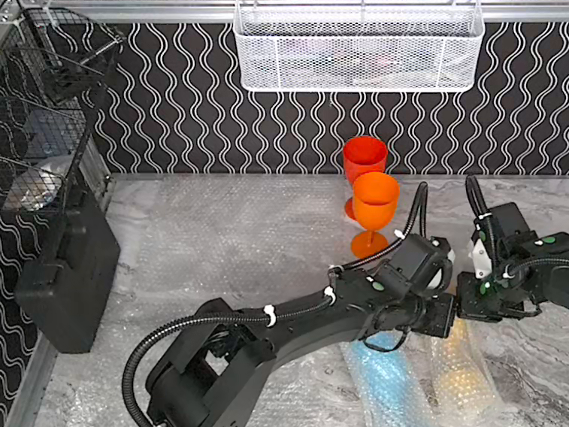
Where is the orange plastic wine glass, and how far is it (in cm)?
(376, 194), 102.7 cm
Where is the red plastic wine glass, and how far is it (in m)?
(363, 154), 1.074 m
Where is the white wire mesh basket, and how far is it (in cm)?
(313, 43), 61.0 cm
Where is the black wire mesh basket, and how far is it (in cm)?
(16, 138), 95.5 cm
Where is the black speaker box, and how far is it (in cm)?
(65, 292), 83.0 cm
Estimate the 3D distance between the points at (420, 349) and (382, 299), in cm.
32.8
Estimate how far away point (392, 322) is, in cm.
71.8
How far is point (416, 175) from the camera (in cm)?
126.2
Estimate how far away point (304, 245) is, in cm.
111.4
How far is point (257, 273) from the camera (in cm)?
106.7
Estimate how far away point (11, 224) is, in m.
0.948
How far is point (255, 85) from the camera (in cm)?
93.5
